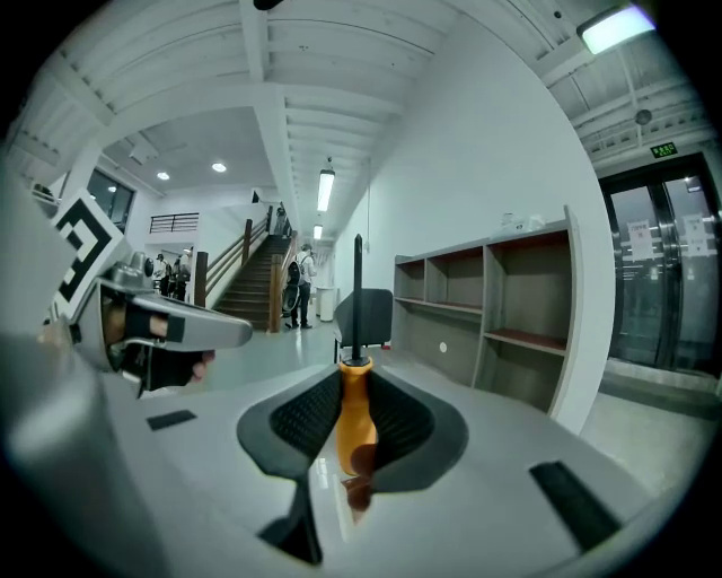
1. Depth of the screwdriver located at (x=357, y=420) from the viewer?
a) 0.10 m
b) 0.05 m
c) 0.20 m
a)
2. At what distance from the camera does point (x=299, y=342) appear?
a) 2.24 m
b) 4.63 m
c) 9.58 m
a)
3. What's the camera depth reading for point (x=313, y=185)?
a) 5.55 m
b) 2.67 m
b)
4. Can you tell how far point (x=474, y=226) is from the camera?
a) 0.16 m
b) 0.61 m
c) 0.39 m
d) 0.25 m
b)
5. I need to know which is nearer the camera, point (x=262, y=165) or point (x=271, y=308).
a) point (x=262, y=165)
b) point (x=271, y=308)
b)
